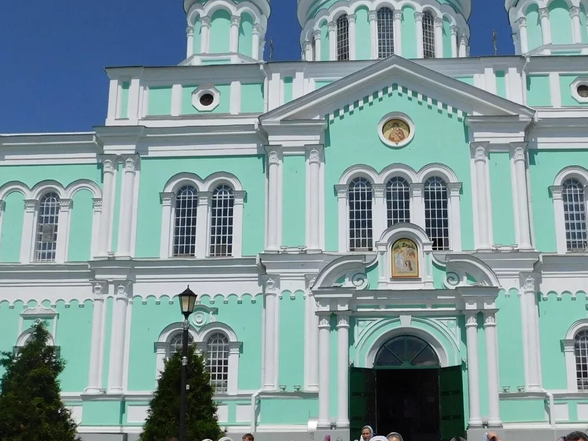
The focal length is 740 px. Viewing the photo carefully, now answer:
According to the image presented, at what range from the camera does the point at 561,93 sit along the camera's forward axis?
993 inches

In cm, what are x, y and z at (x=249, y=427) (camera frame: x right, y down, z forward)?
(-131, 618, 2195)

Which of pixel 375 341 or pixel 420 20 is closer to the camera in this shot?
pixel 375 341

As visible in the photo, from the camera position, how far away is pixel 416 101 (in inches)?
960

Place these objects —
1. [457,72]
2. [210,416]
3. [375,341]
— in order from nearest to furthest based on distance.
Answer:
[210,416] → [375,341] → [457,72]

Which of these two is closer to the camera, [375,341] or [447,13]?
[375,341]

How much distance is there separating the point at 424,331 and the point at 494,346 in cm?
206

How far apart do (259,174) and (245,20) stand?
29.5 ft

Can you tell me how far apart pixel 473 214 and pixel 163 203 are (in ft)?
33.6

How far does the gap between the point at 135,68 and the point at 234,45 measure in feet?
16.8

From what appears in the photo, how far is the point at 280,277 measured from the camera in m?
22.8

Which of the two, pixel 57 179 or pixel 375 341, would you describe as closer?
pixel 375 341

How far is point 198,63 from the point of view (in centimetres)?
2982

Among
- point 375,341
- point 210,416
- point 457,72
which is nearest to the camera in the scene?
point 210,416

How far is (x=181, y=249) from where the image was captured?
24.8m

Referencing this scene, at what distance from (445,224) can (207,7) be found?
14296 mm

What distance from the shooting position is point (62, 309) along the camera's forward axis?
81.4ft

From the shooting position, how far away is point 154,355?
77.1ft

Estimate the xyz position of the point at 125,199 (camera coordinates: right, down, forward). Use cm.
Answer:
(-555, -67, 2502)

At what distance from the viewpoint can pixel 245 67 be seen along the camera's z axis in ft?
86.7

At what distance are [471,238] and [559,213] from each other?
328 centimetres

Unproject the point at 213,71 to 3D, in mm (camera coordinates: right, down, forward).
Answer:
(-2803, -5224, 26541)

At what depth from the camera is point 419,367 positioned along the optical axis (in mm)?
21346
